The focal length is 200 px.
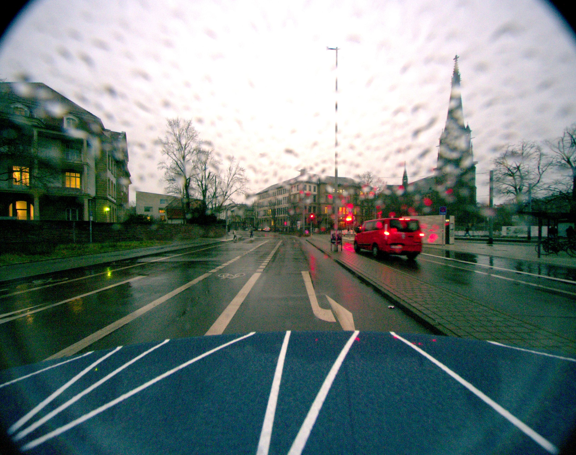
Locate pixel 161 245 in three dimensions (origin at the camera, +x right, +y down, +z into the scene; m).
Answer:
(-11.73, 1.47, 18.53)

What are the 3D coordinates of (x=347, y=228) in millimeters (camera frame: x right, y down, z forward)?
(20248, -376, 70868)

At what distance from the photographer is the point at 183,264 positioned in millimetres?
10294

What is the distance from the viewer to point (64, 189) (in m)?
27.0

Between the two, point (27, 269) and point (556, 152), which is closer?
point (27, 269)

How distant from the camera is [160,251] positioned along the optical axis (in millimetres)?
15225

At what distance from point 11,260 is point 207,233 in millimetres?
24463

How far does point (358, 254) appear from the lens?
12.3 meters

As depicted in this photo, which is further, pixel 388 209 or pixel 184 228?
pixel 388 209

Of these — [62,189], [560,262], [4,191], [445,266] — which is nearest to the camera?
[560,262]

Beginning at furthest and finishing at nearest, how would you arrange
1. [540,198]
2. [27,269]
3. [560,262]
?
1. [540,198]
2. [560,262]
3. [27,269]

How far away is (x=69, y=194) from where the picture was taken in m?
27.1

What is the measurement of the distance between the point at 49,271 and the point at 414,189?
79623 millimetres

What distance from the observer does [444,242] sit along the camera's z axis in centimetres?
1829

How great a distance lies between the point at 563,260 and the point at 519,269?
579 centimetres

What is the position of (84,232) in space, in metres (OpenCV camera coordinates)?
(-21.39, 0.31, 21.10)

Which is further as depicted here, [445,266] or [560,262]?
[445,266]

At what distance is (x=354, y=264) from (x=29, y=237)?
1136 inches

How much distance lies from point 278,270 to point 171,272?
4.38 metres

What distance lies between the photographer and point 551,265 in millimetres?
9014

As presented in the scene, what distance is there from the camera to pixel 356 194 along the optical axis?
71.6 meters

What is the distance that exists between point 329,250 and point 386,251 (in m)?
4.80

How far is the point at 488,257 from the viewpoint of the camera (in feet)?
37.6
